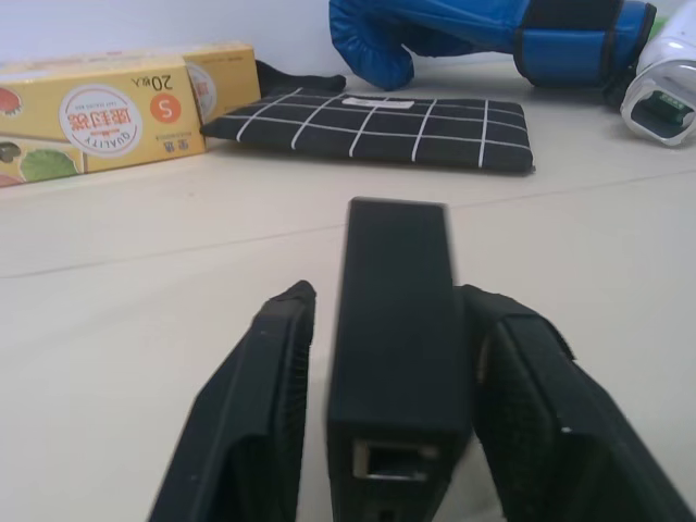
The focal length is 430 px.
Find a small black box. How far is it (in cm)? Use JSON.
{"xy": [397, 412], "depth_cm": 6.7}
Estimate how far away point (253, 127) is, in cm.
29.5
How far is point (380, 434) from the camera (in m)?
0.067
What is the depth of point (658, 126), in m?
0.279
